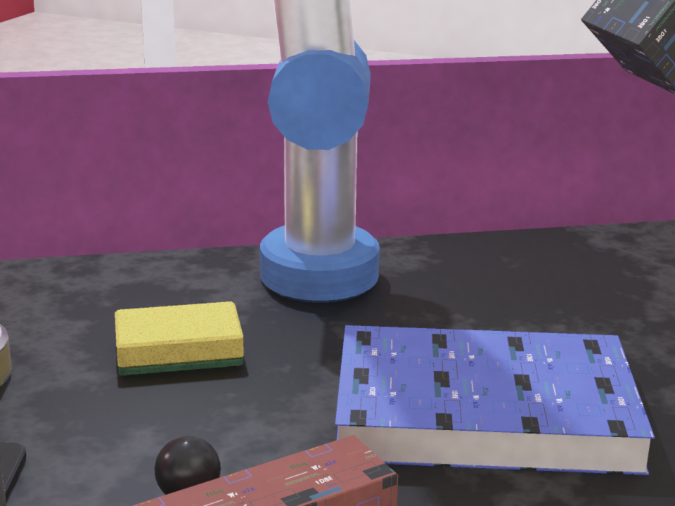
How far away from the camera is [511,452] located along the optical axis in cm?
73.7

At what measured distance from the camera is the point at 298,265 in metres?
0.94

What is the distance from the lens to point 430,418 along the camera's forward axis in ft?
2.43

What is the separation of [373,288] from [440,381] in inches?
8.28

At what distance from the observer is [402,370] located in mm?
798

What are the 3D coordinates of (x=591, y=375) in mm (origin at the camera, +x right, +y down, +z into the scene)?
(175, 84, 795)

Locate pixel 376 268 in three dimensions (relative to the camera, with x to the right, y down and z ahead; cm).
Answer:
(3.3, 1.3, 97.8)

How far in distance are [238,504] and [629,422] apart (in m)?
0.26

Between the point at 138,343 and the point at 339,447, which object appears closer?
the point at 339,447

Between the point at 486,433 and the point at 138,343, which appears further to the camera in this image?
the point at 138,343

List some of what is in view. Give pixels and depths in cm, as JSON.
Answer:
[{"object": "book", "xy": [492, 400], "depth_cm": 76.3}, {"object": "sponge", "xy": [178, 338], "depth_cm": 84.1}]

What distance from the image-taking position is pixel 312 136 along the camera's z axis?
90.3cm

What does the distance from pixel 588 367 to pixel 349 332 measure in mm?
172

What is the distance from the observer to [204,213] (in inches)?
48.32

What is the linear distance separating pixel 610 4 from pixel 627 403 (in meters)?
0.31

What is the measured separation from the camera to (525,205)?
1293 mm

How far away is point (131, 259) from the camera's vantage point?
3.378ft

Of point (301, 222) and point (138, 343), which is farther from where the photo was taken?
point (301, 222)
